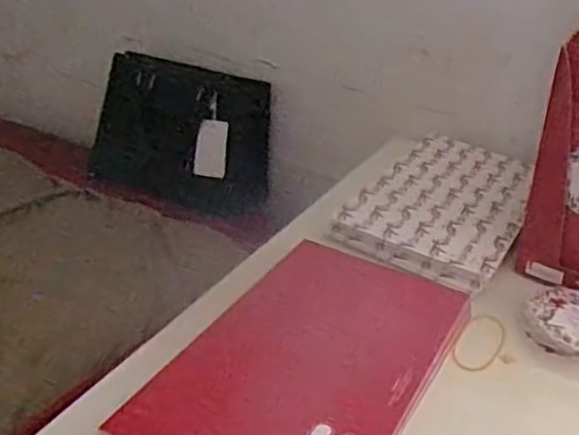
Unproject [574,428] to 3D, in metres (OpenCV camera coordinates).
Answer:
(0.219, 0.161, 0.507)

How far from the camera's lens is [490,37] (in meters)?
0.847

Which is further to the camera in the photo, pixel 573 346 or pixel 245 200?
pixel 245 200

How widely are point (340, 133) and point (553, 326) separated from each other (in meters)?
0.544

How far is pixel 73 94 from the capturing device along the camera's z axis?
1520mm

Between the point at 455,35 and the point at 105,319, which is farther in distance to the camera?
the point at 455,35

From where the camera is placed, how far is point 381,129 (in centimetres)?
99.0

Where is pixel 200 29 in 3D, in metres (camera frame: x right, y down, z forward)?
(-0.139, -0.299, 1.048)

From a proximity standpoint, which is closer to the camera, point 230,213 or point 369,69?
point 369,69

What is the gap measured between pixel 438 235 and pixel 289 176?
452 millimetres

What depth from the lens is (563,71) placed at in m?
0.546

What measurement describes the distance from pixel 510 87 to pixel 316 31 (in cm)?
30.9

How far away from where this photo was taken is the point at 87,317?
0.774 m

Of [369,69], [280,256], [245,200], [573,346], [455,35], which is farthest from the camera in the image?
[245,200]

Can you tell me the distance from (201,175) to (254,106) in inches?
5.20

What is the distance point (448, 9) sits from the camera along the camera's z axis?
0.861m

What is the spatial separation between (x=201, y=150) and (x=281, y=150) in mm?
127

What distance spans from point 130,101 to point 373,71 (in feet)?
1.260

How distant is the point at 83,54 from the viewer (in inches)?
55.38

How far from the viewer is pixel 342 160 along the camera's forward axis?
3.393ft

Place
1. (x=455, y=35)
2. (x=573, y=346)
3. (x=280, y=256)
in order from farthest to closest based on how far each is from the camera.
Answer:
(x=455, y=35)
(x=280, y=256)
(x=573, y=346)

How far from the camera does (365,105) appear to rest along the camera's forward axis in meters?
0.994

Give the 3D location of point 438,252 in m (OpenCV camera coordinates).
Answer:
(0.147, 0.034, 0.648)
